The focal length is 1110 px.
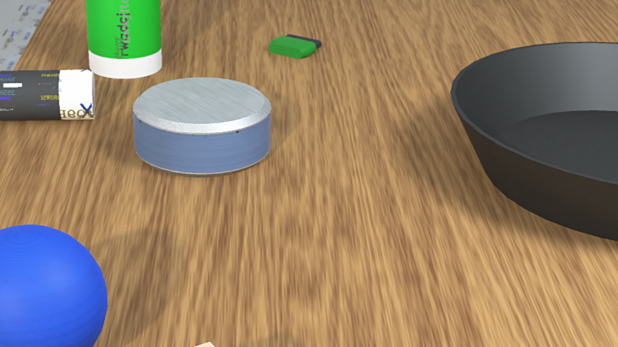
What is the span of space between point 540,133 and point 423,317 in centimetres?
24.1

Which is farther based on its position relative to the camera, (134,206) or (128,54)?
(128,54)

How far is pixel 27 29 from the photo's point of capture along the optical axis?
2.809 metres

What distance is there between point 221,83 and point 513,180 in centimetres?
20.0

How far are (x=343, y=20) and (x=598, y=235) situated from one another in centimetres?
39.7

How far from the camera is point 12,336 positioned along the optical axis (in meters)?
0.445

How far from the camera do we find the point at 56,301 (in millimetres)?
449

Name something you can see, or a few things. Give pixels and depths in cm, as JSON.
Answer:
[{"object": "can", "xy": [202, 127], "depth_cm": 65.3}, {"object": "plug", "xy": [294, 46], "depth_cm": 86.1}]

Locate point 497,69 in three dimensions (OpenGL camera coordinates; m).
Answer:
(0.127, 0.070, -0.749)

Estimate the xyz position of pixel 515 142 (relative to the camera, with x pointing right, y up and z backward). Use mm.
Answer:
(134, 20, -721)

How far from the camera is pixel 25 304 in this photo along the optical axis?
0.445 meters

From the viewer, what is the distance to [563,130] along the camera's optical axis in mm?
742

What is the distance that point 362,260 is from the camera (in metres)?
0.585

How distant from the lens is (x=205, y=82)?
0.713 metres

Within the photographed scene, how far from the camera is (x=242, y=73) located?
0.830 meters

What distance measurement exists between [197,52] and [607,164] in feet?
1.101

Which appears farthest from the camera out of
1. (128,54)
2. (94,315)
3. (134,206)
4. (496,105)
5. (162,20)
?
(162,20)

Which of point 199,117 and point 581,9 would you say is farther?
point 581,9
